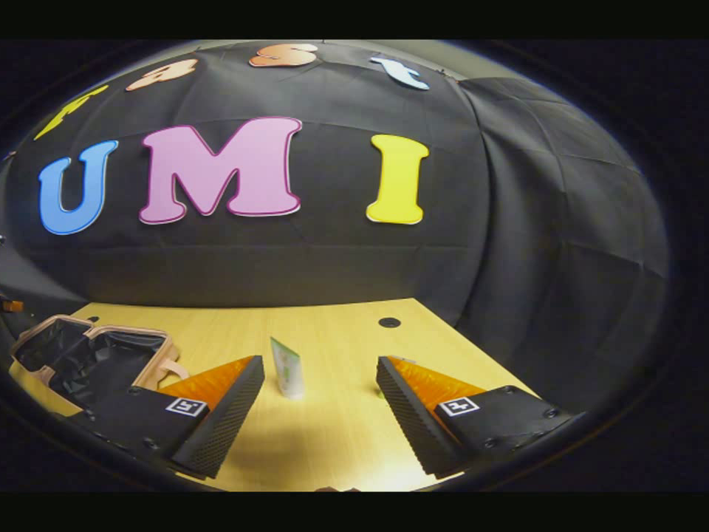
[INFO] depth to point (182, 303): 0.51m
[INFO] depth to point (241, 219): 0.46m
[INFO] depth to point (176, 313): 0.50m
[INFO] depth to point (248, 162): 0.42m
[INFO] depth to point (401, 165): 0.56m
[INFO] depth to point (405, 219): 0.61m
